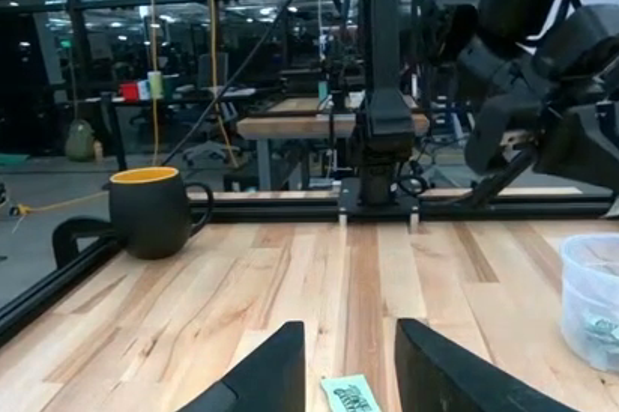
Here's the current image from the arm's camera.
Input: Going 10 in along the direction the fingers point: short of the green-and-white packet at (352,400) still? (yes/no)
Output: no
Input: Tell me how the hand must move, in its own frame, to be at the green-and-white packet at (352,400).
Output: right 0.8 in, down 6.6 in and forward 8.2 in
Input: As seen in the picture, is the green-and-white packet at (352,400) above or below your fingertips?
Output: below
